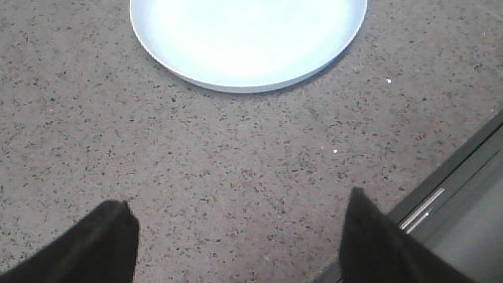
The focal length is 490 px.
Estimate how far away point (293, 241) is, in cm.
29.0
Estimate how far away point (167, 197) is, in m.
0.31
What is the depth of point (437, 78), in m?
0.35
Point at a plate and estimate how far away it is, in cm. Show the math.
Position in the image: (245, 5)
Edge pixels: (130, 5), (365, 5)
Size in the image = 365 - 130 = 235 px
Real size ≈ 18.1 cm
Distance = focal length × real size / size in the image = 490 × 18.1 / 235 = 37.7 cm
